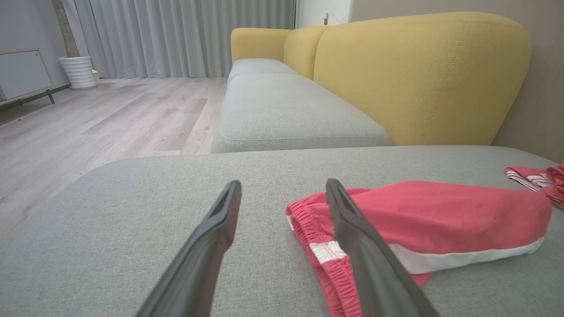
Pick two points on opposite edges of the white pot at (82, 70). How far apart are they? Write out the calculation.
Real span ≈ 28.1 cm
Edges: (67, 74), (92, 68)
Apparent span = sqrt((92 - 67)^2 + (74 - 68)^2) = 26 px
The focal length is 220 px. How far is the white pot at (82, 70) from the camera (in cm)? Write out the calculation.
Depth = focal length * real span / apparent span = 220 * 28.1 / 26 = 237.8 cm
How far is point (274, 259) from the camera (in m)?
0.223
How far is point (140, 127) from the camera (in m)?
1.528
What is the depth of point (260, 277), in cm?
20.7
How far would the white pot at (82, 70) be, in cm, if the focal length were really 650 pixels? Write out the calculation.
Depth = focal length * real span / apparent span = 650 * 28.1 / 26 = 702.5 cm
